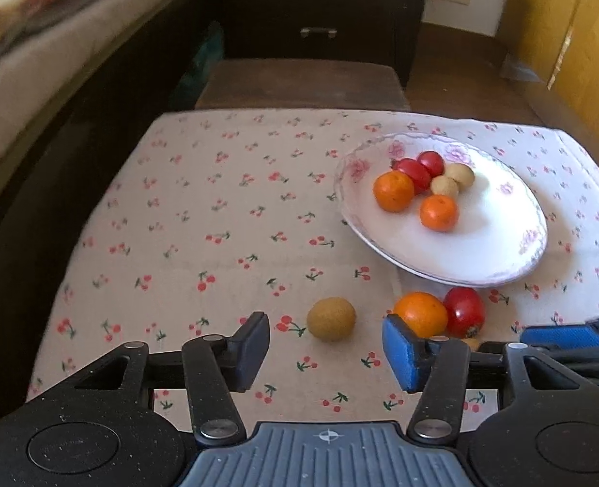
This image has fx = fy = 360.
hey which is further back, the spot at pixel <553, 256> or the spot at pixel <598, 35>
The spot at pixel <598, 35>.
Estimate the camera's range to the spot at pixel <115, 8>.
33.9 cm.
Estimate the camera's range to the spot at pixel <545, 274>.
26.1 cm.
From where this photo was taken, how far away is the spot at pixel <332, 89>?
45.4 cm.
What's the camera's distance to the spot at pixel <163, 374>?
9.0 cm.
I'm checking: the spot at pixel <462, 207> further than 20 cm from the camera?
Yes.
